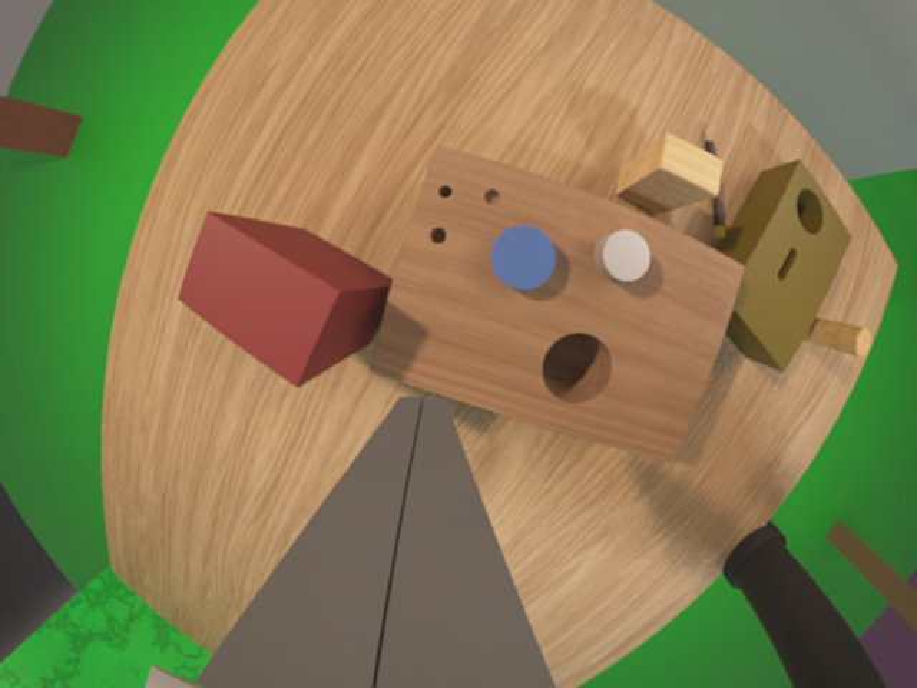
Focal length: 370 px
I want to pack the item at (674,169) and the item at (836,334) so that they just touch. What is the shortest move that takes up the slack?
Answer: Approx. 18.1cm.
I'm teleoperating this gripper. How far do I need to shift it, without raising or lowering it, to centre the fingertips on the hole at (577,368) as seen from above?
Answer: Approx. 7.3cm.
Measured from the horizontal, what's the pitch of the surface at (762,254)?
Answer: Approx. 1 deg.
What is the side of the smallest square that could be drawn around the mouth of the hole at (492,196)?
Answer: Approx. 0.9cm.
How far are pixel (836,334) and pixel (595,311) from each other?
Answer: Approx. 24.1cm.
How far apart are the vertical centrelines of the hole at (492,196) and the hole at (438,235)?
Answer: Approx. 3.7cm.
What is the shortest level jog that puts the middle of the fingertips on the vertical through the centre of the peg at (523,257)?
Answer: Approx. 6.5cm.
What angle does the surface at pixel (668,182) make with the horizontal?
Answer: Approx. 90 deg.
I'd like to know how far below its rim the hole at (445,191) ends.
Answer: Approx. 1.2cm.
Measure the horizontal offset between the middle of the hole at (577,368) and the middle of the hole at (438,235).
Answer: Approx. 10.8cm.
